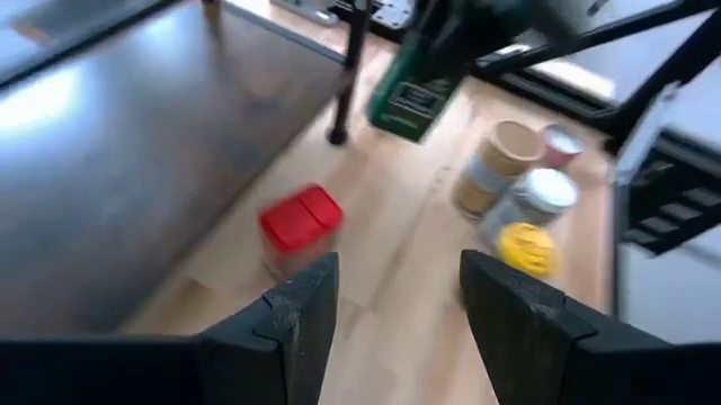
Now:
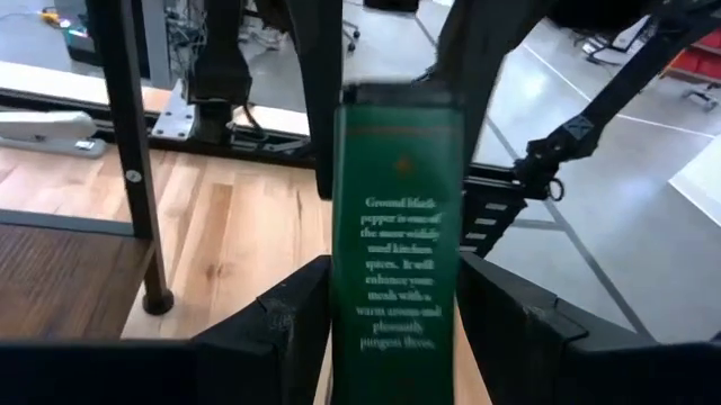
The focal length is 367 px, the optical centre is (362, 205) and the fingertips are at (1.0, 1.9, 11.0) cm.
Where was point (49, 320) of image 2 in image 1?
[280, 88]
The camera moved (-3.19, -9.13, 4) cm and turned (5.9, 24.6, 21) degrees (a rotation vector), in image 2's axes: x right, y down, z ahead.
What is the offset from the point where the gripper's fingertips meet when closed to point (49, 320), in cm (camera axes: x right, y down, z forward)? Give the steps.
In image 1: (280, 88)
Lens distortion: small
Without the rotation = (280, 88) rotated by (-5.9, -24.6, -21) degrees = (50, 183)
Parallax in y = 183 - 320 = -137 px
Pixels from centre = 183 - 205 = -22 px
Depth = (focal length · move down - pixels from centre · move ahead) / parallax = (367 · (-9.13) - (-22) · 4) / (-137) = (-3350.71 - (-88)) / (-137) = -3262.71 / (-137) = 23.8 cm
Right of the camera ≈ -20.7 cm
Down from the camera ≈ 7.6 cm
Offset = (right, down, depth) - fingertips = (-20.7, 7.6, 23.8) - (1.0, 1.9, 11.0) = (-21.7, 5.7, 12.8) cm
Would the fingertips close on that exact spot? no
